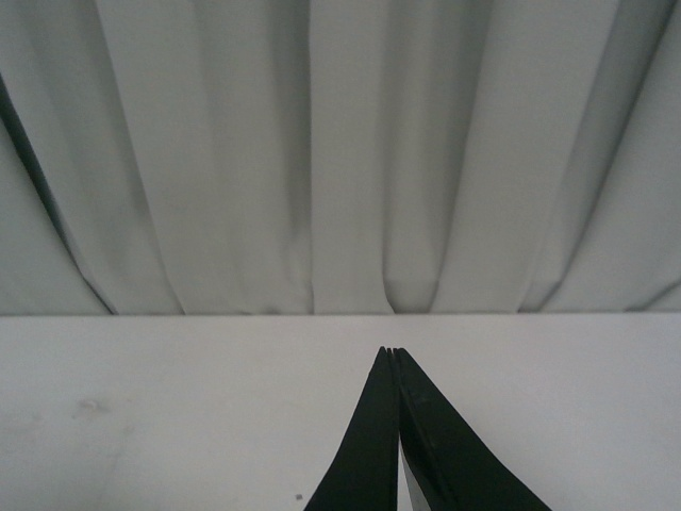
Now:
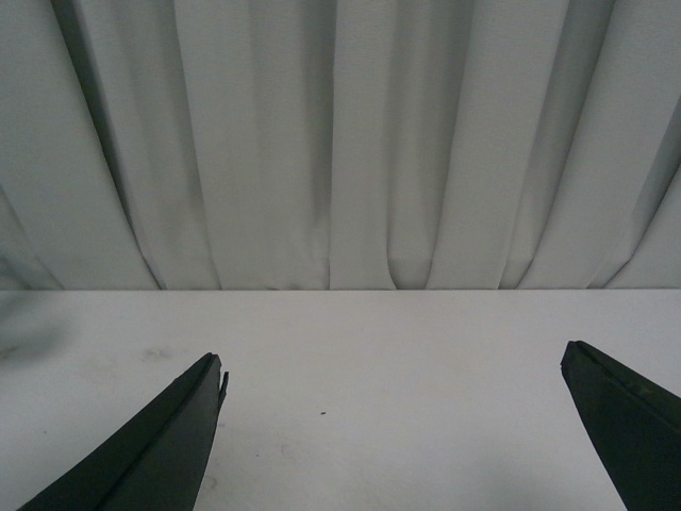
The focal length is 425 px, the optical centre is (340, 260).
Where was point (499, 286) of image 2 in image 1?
[519, 310]
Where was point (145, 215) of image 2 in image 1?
[76, 230]
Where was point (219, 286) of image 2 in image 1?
[181, 311]
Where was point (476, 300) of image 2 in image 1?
[491, 328]
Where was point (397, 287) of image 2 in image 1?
[395, 312]
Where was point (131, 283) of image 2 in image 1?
[72, 309]
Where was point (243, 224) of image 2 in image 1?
[200, 240]
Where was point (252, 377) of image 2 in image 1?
[211, 440]
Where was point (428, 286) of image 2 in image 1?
[433, 310]
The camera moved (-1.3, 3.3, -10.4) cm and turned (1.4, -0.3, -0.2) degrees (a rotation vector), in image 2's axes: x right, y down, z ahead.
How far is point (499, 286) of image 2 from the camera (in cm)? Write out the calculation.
Match in image 1: (519, 310)
Lens distortion: small
With the camera's turn undone = (519, 310) rotated by (-1.4, 0.3, 0.2) degrees = (522, 321)
Disparity in y = 321 − 286 = 35 px
Pixels from centre = 321 − 260 = 61 px
Depth = (focal length × move down − pixels from centre × move ahead) / disparity = (425 × 3.3 − 61 × (-10.4)) / 35 = (1402.5 − (-634.4)) / 35 = 2036.9 / 35 = 58.2 cm
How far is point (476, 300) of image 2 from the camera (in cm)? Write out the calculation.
Match in image 1: (491, 328)
Lens distortion: small
With the camera's turn undone = (491, 328) rotated by (-1.4, 0.3, 0.2) degrees = (494, 339)
Disparity in y = 339 − 300 = 39 px
Pixels from centre = 339 − 260 = 79 px
Depth = (focal length × move down − pixels from centre × move ahead) / disparity = (425 × 3.3 − 79 × (-10.4)) / 39 = (1402.5 − (-821.6)) / 39 = 2224.1 / 39 = 57.0 cm
